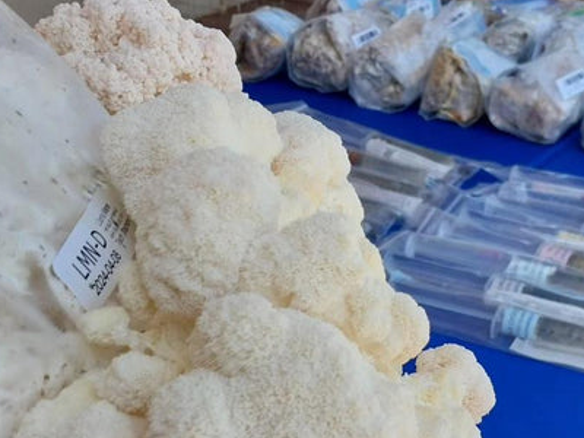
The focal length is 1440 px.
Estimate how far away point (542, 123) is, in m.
1.20
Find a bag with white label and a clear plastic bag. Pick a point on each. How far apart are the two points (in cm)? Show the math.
Bag with white label: pixel (408, 56), depth: about 124.9 cm
Clear plastic bag: pixel (545, 95), depth: about 119.9 cm
Gap across the image: about 12.3 cm
Depth gap = 124.9 - 119.9 = 5.0 cm
Distance = sqrt(gap across the image^2 + depth gap^2) = sqrt(12.3^2 + 5.0^2) = 13.3 cm
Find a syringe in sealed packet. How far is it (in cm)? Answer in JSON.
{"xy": [532, 323], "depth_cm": 92.7}
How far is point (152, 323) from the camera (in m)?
0.62
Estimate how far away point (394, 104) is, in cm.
125.8
